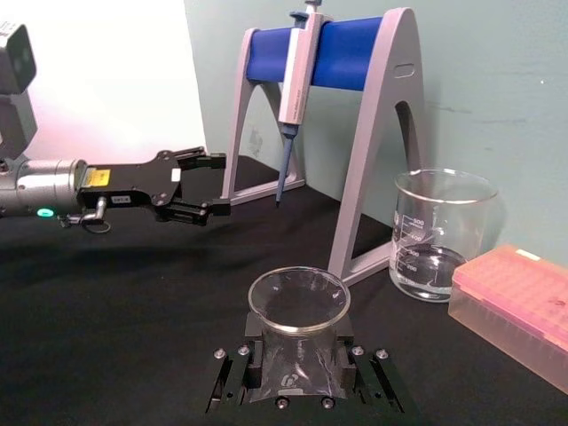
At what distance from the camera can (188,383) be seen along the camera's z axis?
0.944ft

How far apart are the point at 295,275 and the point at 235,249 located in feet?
1.046

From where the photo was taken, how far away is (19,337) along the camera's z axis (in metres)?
0.344

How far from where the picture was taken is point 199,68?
0.980 m

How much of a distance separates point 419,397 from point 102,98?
991 mm

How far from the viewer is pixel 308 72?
39.4 cm

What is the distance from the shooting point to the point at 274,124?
0.727m

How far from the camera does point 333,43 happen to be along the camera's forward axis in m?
0.376

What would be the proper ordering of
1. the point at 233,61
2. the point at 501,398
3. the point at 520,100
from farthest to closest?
the point at 233,61 > the point at 520,100 > the point at 501,398

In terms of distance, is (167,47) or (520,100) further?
(167,47)

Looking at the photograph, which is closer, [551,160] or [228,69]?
[551,160]

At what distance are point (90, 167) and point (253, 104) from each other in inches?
18.80

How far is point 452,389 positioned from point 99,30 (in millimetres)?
1032

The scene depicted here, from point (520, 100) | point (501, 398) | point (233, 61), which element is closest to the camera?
point (501, 398)

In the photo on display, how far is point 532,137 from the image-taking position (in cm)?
32.4

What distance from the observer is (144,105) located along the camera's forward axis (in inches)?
38.71

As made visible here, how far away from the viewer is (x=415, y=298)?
0.370 meters

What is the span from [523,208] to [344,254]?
0.184 m

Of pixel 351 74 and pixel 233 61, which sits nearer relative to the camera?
pixel 351 74

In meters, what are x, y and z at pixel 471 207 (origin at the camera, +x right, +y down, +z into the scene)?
(0.170, -0.005, 0.311)

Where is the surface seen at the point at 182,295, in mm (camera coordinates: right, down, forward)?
(-112, 92, 393)

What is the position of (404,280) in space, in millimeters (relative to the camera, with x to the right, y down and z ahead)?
(130, 72, 369)

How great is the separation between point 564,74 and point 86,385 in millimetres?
479
